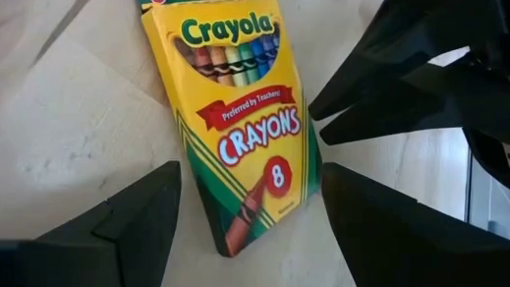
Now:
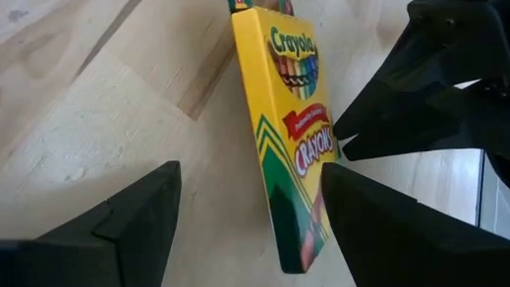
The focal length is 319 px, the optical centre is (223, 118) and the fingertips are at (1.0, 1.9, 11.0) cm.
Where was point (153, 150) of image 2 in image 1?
[123, 139]
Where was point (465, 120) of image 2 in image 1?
[451, 95]
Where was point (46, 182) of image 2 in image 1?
[5, 174]
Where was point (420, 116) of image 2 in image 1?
[400, 97]
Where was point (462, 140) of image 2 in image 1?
[449, 116]
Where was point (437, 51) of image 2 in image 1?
[419, 19]
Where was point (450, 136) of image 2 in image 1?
[436, 113]
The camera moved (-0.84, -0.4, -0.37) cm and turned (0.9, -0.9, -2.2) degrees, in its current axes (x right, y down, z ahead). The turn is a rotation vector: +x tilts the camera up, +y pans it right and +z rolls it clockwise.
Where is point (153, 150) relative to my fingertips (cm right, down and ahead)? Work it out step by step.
Match in image 1: (123, 139)
Lens distortion: small
Without the rotation = (123, 139) rotated by (-0.9, 0.9, 2.2) degrees = (128, 140)
Parallax in x = 128 − 153 = -25 px
Pixels from centre = 128 − 223 = -95 px
Depth = (focal length × move right − pixels from centre × move ahead) / parallax = (319 × (-0.84) − (-95) × (-0.37)) / (-25) = (-267.96 − 35.15) / (-25) = -303.11 / (-25) = 12.1 cm
Right of the camera = (x − centre x) × depth / focal length = (153 − 223) × 12.1 / 319 = -2.7 cm
Down from the camera = (y − centre y) × depth / focal length = (150 − 118) × 12.1 / 319 = 1.2 cm
From the fingertips = (right, down, depth) − fingertips = (-2.7, 1.2, 12.1) − (1.0, 1.9, 11.0) = (-3.7, -0.7, 1.1) cm
Between the fingers? maybe
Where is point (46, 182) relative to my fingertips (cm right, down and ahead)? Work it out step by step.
Match in image 1: (5, 174)
Lens distortion: small
Without the rotation = (5, 174) rotated by (-0.9, 0.9, 2.2) degrees = (10, 170)
Parallax in x = 10 − 46 = -36 px
Pixels from centre = 10 − 223 = -213 px
Depth = (focal length × move right − pixels from centre × move ahead) / parallax = (319 × (-0.84) − (-213) × (-0.37)) / (-36) = (-267.96 − 78.81) / (-36) = -346.77 / (-36) = 9.6 cm
Right of the camera = (x − centre x) × depth / focal length = (46 − 223) × 9.6 / 319 = -5.3 cm
Down from the camera = (y − centre y) × depth / focal length = (182 − 118) × 9.6 / 319 = 1.9 cm
From the fingertips = (right, down, depth) − fingertips = (-5.3, 1.9, 9.6) − (1.0, 1.9, 11.0) = (-6.3, 0.0, -1.4) cm
Between the fingers? no
